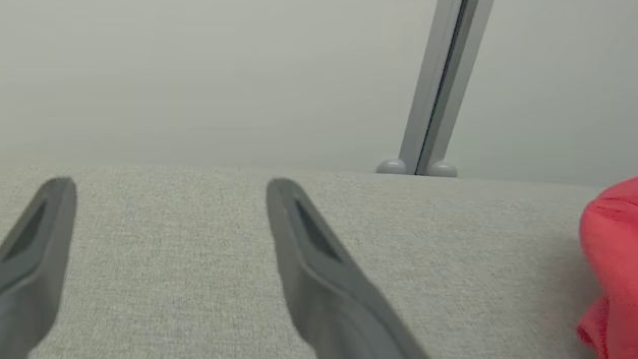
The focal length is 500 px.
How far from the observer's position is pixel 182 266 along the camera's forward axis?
11.63 inches

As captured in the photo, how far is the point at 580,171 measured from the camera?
83.1cm

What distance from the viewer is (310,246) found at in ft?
0.29

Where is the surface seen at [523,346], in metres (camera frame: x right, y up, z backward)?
(0.099, -0.084, -0.287)

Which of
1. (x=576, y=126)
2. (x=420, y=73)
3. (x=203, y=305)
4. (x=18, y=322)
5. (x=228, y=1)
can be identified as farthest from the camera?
(x=576, y=126)

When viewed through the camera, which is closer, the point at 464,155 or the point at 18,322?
the point at 18,322

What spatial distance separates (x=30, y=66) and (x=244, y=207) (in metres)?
0.47

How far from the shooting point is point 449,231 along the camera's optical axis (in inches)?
14.95

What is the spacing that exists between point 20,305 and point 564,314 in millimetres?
306

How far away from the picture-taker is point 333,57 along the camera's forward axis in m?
0.69

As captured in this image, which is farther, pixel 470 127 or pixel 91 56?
pixel 470 127

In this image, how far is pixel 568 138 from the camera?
80.1cm

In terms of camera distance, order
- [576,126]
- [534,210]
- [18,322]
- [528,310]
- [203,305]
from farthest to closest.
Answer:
1. [576,126]
2. [534,210]
3. [528,310]
4. [203,305]
5. [18,322]

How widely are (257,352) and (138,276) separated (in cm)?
8.5

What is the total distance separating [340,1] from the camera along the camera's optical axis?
2.140 ft

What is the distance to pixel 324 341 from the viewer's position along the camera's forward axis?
80mm

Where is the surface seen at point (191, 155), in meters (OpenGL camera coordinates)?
(-0.188, 0.036, -0.729)

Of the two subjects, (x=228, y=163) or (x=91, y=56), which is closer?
(x=91, y=56)

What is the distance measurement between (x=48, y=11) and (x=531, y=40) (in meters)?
0.63

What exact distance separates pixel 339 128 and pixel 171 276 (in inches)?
19.16

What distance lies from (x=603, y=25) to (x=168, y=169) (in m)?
0.60

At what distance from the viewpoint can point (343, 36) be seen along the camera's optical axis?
0.68m

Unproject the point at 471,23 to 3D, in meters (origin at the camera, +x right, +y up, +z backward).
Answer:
(0.188, 0.199, -0.698)
